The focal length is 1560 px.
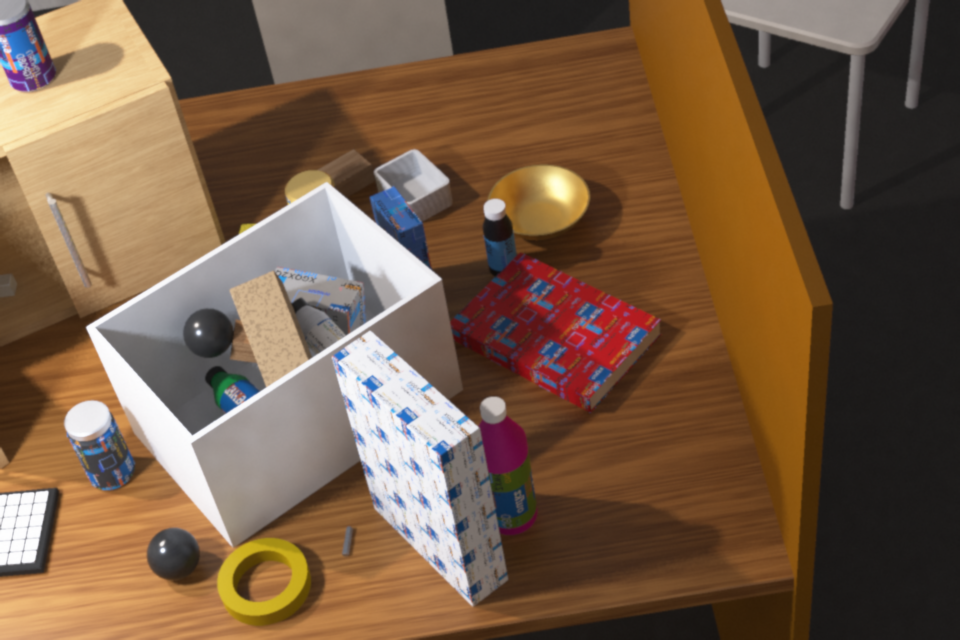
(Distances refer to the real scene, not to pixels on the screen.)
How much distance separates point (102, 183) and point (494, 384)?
0.62 metres

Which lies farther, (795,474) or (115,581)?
(115,581)

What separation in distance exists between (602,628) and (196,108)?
1.18m

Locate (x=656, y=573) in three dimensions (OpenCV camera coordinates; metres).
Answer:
(0.216, 0.311, 1.914)

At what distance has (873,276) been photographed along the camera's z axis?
335.5 cm

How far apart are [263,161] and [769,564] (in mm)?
1089

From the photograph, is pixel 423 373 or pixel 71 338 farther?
pixel 71 338

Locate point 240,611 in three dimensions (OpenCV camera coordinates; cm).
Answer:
(-29.4, 35.8, 191.9)

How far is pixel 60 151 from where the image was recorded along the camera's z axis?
212.6 cm

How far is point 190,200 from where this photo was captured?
2.28m

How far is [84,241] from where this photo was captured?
2.24 meters

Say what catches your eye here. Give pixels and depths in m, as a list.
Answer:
- bowl [542,200]: 2.380 m
- book [555,331]: 2.161 m

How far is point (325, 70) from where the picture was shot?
3.63 meters

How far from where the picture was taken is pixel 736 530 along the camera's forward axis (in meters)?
1.94

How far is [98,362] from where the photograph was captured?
226.5 centimetres

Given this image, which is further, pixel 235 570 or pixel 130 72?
pixel 130 72

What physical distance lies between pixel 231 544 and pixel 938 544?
146.5cm

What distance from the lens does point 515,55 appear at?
263.4 centimetres
